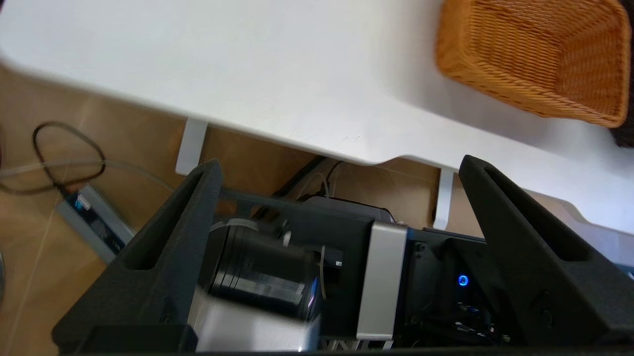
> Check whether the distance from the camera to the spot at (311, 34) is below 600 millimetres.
yes
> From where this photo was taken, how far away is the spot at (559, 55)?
I'd estimate 537 millimetres.
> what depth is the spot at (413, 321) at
425 millimetres, roughly.
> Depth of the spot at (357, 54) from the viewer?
Depth: 414 millimetres.
